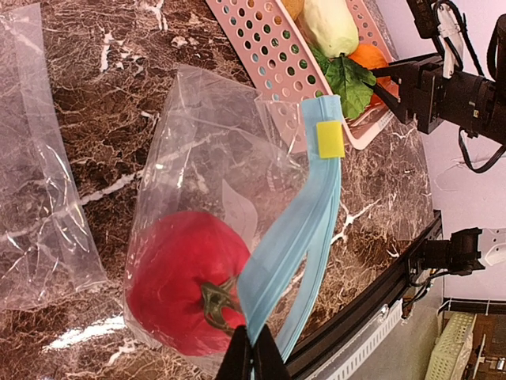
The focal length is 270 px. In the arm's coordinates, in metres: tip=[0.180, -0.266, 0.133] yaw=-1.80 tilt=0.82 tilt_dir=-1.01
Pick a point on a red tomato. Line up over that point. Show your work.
Red tomato: pixel (182, 293)
Spot straight below the gripper: (205, 310)
Gap right in the image ~ -0.010 m
Gap up in the image ~ 0.009 m
Image right, in the arm's axes = (cos(yaw), sin(yaw)) = (cos(-1.80), sin(-1.80)) = (-0.227, -0.974)
Image up, in the arm's axes = (-sin(yaw), cos(yaw)) = (0.974, -0.227)
Move = gap right * image right + gap up * image up = -0.010 * (-0.227, -0.974) + 0.009 * (0.974, -0.227) = (0.011, 0.008) m
Goal = tip + move = (0.180, -0.266) + (0.011, 0.008) = (0.191, -0.258) m
Length of the move = sqrt(0.011**2 + 0.008**2) = 0.014 m
Lined up before moving (within 0.02 m)? 0.014 < 0.02, so yes
